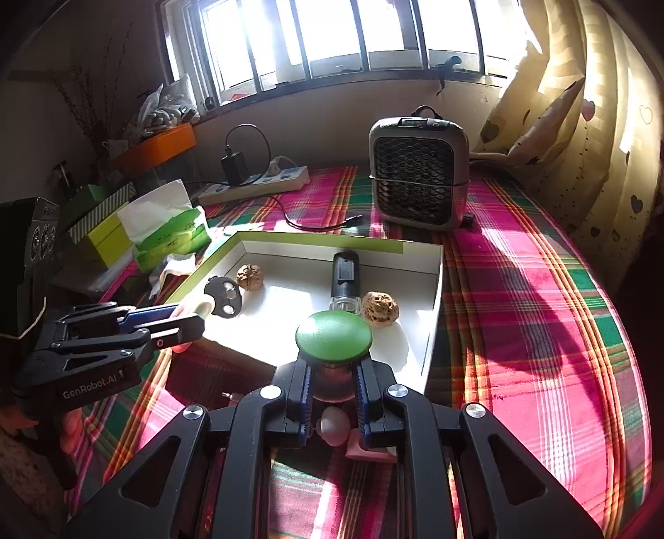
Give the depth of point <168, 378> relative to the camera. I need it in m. 0.194 m.
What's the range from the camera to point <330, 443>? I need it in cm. 12.6 cm.
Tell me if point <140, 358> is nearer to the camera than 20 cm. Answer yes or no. Yes.
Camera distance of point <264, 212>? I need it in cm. 41.1 cm.
